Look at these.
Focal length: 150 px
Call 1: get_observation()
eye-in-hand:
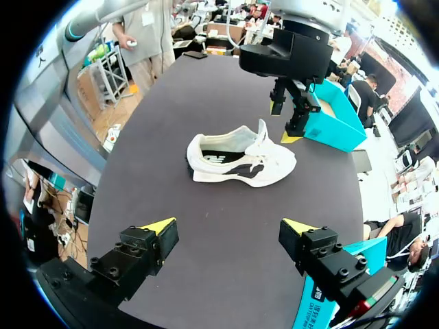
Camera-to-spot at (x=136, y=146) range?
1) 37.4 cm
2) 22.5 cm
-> 1)
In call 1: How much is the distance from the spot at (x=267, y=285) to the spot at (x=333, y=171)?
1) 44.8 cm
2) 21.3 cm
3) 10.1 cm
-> 1)
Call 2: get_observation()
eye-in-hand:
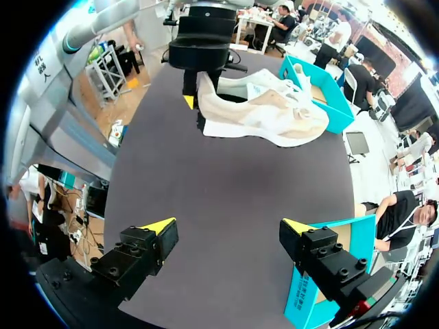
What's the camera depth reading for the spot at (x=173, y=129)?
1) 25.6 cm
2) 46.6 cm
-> 2)
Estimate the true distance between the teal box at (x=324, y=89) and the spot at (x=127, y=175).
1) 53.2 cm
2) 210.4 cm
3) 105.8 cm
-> 3)
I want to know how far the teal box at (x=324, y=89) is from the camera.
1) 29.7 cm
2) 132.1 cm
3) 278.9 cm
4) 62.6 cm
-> 4)
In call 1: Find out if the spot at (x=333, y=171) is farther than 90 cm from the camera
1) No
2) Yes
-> 1)
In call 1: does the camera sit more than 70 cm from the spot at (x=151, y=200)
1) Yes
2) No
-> 2)
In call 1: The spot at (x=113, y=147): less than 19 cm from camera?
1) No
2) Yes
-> 1)
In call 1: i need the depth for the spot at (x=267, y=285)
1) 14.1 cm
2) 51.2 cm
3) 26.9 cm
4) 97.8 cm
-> 3)
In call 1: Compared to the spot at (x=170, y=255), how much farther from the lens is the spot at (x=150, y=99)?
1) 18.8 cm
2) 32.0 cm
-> 1)
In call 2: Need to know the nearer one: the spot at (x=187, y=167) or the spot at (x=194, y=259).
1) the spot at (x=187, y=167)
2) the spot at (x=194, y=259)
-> 2)
